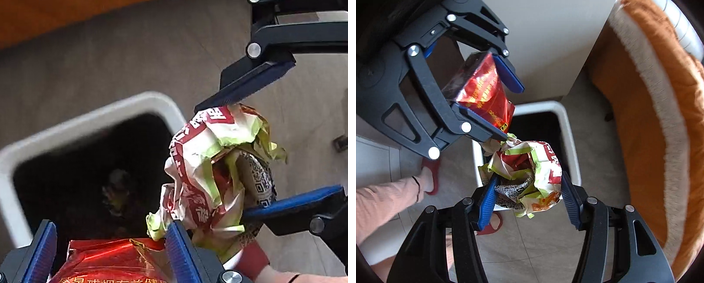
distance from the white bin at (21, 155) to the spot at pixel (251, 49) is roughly 22.2cm
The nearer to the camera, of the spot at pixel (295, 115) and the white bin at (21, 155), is the white bin at (21, 155).
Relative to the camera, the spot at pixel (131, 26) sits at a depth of 69.4cm.
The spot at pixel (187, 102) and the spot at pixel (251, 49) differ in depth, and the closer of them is the spot at pixel (251, 49).
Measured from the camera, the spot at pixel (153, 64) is 66.6cm away.
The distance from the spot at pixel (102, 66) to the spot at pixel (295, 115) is 57.5cm.
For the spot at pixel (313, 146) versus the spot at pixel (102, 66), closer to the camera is the spot at pixel (102, 66).
